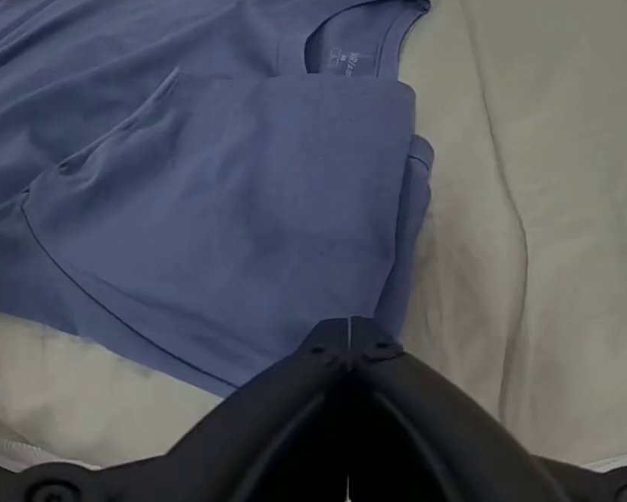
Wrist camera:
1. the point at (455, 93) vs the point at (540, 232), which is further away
point at (455, 93)
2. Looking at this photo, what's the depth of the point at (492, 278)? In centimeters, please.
18.9
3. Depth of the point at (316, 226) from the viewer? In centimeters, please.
17.9
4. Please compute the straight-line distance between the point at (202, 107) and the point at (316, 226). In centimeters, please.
12.7
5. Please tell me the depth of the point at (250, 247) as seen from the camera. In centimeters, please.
18.3
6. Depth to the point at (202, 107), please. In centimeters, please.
25.1
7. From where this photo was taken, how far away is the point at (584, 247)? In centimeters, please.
18.6
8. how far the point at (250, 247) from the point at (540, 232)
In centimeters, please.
13.8
